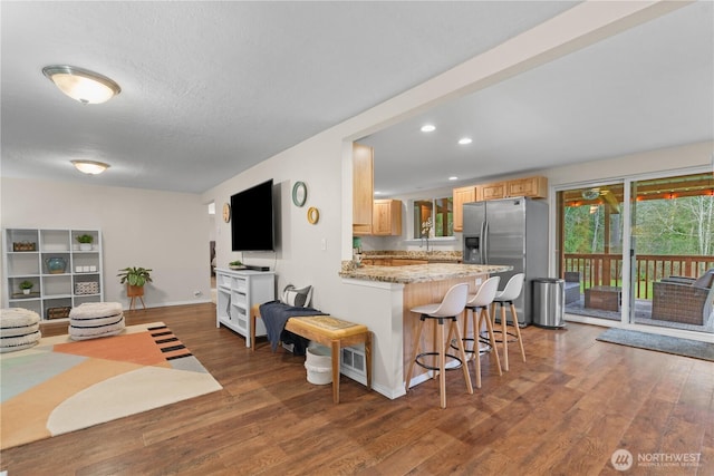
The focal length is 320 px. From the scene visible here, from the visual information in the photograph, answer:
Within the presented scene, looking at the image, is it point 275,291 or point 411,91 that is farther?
point 275,291

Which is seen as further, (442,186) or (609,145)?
(442,186)

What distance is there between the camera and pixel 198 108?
110 inches

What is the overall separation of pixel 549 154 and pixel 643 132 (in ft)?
3.21

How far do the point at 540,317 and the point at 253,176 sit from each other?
4852 mm

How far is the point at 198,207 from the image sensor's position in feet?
23.9

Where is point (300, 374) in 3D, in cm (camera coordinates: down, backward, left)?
(131, -307, 54)

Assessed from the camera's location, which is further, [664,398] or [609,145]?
[609,145]

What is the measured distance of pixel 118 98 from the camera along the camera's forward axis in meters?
2.59

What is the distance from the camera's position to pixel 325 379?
2826mm

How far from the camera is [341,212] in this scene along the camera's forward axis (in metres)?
3.17

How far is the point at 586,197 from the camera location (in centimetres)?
504

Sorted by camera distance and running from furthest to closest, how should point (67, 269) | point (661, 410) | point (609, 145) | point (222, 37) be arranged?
point (67, 269) → point (609, 145) → point (661, 410) → point (222, 37)

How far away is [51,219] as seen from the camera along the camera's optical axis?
5.83 metres

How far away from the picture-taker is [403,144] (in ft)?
12.6

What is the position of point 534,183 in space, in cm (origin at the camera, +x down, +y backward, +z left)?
(-85, -496, -277)

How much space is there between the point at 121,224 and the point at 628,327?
8.96 meters

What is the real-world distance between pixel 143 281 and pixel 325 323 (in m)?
5.12

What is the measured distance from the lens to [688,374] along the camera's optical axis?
3.02 metres

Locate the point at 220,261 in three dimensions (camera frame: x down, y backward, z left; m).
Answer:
(0.47, -6.42, 2.76)

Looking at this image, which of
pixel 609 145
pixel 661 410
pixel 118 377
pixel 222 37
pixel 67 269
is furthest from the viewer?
pixel 67 269

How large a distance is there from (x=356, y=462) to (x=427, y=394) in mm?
1016

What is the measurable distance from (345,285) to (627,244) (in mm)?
4292
